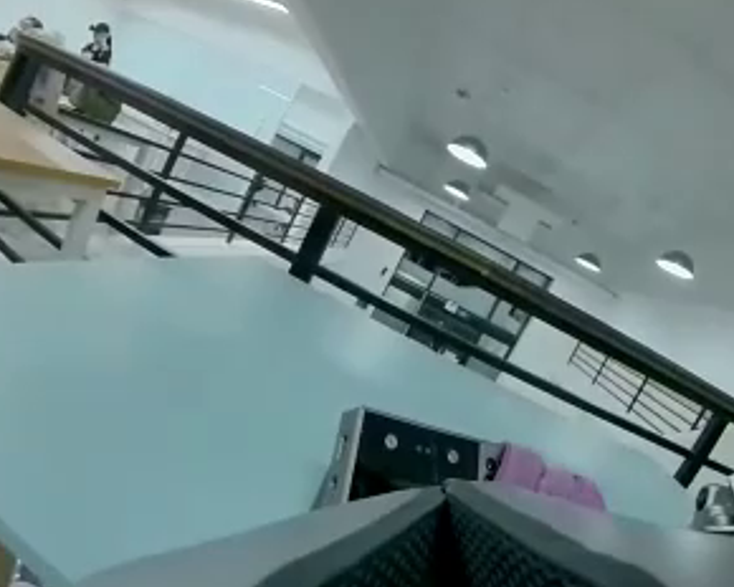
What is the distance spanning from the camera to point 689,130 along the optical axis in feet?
8.766

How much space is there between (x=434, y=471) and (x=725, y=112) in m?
4.006

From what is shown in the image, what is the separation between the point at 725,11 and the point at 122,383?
357.9 centimetres

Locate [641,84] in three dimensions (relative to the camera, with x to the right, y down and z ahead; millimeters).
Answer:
(2442, -1976, 2662)

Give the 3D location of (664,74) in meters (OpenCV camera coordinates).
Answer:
(2.489, -1.956, 2.393)

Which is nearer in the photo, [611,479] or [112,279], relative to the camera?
[112,279]

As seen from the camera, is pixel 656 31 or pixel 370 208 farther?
pixel 656 31

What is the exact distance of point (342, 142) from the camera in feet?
18.547

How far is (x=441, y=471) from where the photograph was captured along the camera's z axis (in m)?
0.228

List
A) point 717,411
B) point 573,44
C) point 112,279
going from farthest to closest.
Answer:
point 573,44 > point 717,411 > point 112,279

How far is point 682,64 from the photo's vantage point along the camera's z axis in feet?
7.157

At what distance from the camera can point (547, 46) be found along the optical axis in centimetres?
301.4

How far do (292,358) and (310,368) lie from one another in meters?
0.030

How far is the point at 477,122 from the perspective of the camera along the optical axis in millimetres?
4939

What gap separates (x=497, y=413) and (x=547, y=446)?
11.7cm

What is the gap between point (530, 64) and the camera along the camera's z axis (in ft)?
11.041

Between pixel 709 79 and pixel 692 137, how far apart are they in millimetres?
767

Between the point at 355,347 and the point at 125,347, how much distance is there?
1.337 ft

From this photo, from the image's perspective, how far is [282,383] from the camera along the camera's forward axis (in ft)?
1.500

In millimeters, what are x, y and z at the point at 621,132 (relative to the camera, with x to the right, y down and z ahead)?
(2710, -1802, 3379)

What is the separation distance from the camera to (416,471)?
22.3 centimetres

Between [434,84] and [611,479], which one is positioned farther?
[434,84]

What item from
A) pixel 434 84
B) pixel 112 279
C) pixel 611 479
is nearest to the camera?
pixel 112 279
